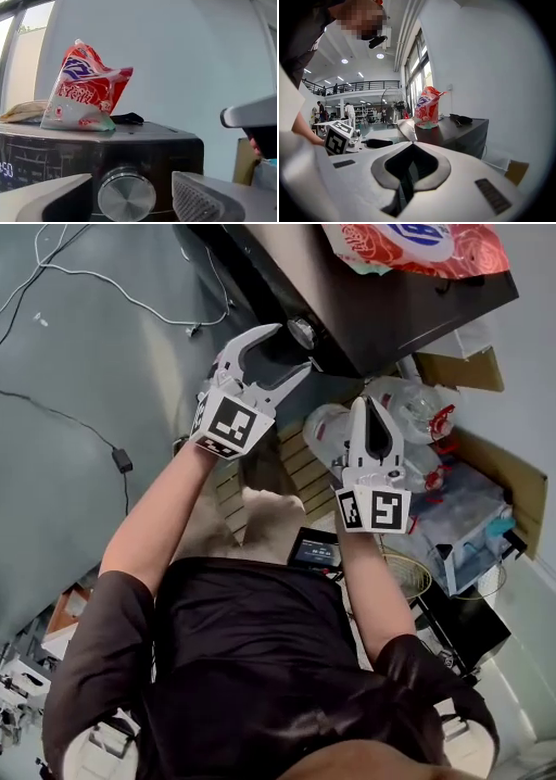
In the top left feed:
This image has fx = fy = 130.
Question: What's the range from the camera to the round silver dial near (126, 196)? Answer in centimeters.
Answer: around 12.0 centimeters

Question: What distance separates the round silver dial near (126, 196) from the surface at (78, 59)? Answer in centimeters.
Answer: around 32.2 centimeters

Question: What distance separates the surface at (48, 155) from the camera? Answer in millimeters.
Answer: around 134 millimeters

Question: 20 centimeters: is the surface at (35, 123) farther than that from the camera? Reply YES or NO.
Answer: YES

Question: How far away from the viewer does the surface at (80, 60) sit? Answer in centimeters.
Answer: around 30.1 centimeters

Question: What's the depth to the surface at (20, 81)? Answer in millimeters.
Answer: around 1219 millimeters

